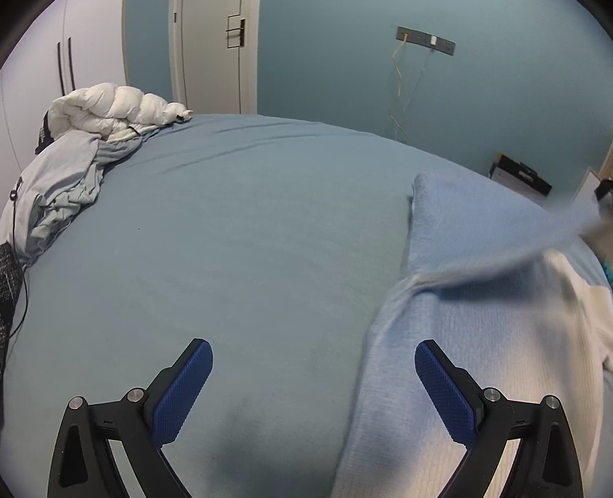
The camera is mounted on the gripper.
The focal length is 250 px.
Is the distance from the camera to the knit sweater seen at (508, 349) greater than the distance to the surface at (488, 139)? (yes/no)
no

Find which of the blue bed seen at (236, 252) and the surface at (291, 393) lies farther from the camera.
blue bed seen at (236, 252)

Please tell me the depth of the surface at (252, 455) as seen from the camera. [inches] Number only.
6.9

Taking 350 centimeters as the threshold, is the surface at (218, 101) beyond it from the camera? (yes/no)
no

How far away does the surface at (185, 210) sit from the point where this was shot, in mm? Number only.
414

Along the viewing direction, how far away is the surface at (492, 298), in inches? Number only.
11.9

